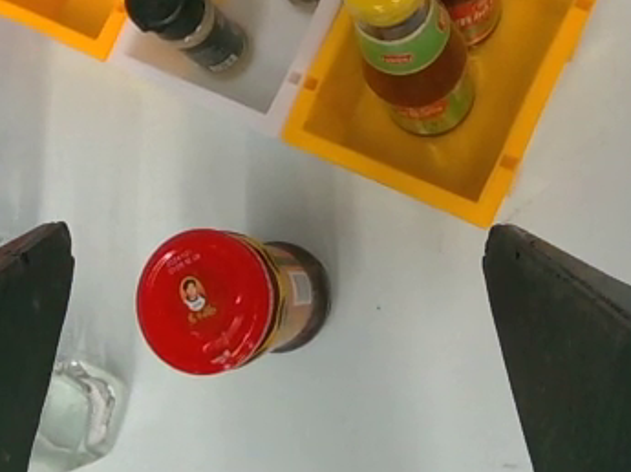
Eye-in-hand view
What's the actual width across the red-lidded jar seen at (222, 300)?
6.0 cm.
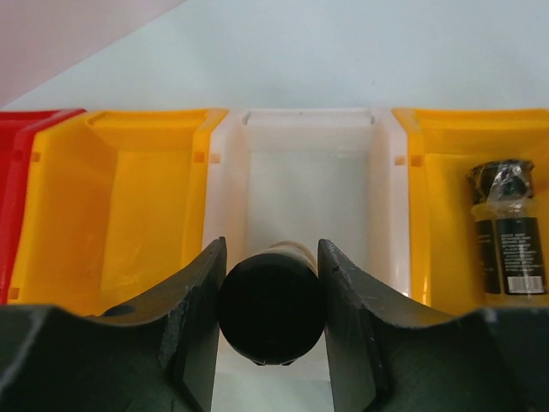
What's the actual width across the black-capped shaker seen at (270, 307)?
4.0 cm.
